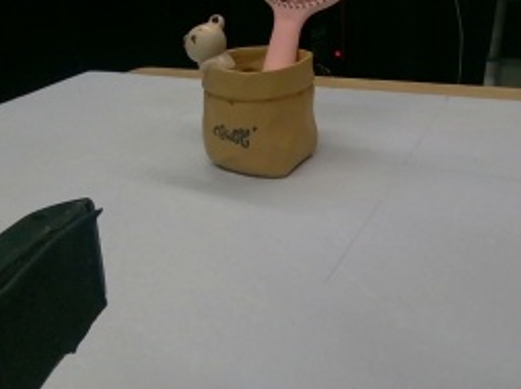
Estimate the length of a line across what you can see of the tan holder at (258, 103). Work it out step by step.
Physical size ≈ 7.5 cm
Edges: (204, 112), (311, 112)
Size in the image = 311 - 204 = 107 px
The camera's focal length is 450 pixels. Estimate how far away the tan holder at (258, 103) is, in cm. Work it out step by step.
Depth = focal length · physical size / size in the image = 450 · 7.5 / 107 = 31.5 cm
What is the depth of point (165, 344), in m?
0.197
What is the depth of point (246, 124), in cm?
29.8
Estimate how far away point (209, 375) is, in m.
0.181
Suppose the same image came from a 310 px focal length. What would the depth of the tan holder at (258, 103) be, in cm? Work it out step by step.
Depth = focal length · physical size / size in the image = 310 · 7.5 / 107 = 21.7 cm
